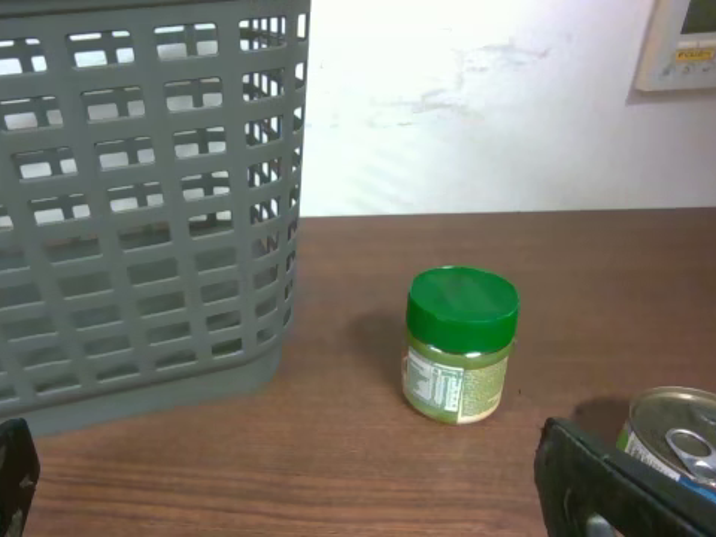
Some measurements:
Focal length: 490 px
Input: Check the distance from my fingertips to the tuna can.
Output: 282 mm
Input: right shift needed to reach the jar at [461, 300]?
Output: yes
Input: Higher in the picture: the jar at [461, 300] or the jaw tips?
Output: the jar at [461, 300]
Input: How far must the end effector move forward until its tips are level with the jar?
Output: 188 mm
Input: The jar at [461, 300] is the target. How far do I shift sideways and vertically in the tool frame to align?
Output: 103 mm to the right and 69 mm down
